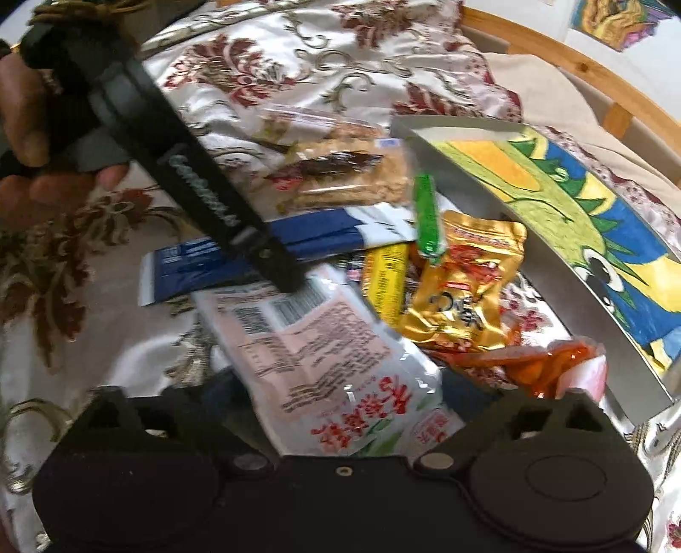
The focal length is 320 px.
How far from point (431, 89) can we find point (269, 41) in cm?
24.6

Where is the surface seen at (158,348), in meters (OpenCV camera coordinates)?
(-0.095, 0.028, 0.141)

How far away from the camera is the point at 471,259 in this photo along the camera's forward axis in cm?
19.2

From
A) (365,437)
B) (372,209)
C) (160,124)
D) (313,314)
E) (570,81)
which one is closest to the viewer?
(160,124)

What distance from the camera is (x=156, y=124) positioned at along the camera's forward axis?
69 millimetres

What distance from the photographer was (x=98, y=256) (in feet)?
0.55

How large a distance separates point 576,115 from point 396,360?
56.7 cm

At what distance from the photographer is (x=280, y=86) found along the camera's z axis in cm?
34.6

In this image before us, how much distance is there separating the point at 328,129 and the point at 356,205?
0.09 meters

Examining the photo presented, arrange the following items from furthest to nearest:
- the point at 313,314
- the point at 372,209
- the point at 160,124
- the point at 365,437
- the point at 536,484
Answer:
the point at 372,209
the point at 313,314
the point at 365,437
the point at 160,124
the point at 536,484

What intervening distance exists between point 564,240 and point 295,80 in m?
0.39

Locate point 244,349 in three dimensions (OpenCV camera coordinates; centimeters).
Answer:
(-4.8, 2.7, 14.6)

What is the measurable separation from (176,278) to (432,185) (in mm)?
188

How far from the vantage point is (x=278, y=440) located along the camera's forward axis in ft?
0.40

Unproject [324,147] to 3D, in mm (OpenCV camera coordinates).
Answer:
(-17, -123, 249)

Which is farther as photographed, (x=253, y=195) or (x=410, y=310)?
(x=253, y=195)

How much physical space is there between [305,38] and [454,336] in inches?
19.06

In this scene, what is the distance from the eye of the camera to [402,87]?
338 mm

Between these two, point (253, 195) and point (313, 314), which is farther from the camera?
point (253, 195)

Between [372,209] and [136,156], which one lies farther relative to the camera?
[372,209]

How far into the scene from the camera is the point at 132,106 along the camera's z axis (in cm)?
6.2

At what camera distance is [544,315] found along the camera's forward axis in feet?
0.60

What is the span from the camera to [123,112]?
2.43 inches
